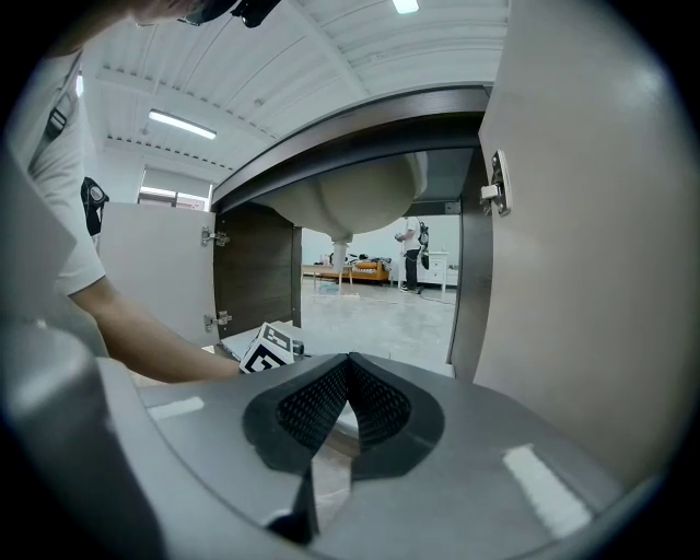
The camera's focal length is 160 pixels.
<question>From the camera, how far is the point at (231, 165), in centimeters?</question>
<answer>323.5</answer>
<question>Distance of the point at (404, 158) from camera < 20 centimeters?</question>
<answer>No.</answer>
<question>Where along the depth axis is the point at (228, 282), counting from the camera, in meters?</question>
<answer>0.522</answer>
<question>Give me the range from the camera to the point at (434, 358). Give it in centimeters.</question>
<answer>82.5</answer>
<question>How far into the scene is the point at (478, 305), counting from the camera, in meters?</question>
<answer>0.243</answer>
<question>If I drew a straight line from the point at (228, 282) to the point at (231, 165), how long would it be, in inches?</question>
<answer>183.5</answer>
